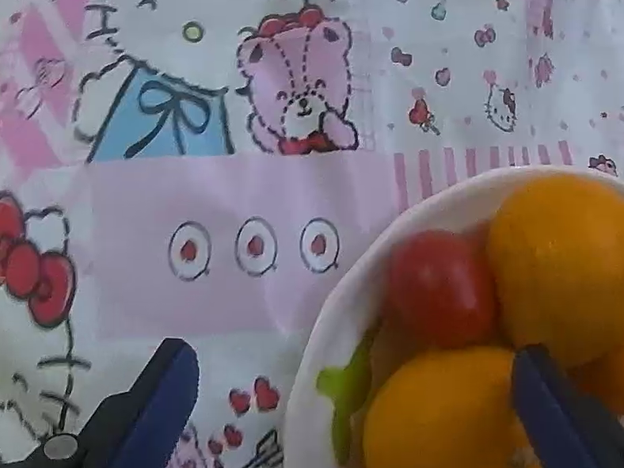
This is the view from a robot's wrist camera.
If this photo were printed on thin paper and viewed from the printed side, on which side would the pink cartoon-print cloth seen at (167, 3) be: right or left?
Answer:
Left
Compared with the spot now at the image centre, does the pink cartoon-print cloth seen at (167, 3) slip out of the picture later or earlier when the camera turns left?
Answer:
Later
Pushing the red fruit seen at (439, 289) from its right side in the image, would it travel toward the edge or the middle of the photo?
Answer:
The middle
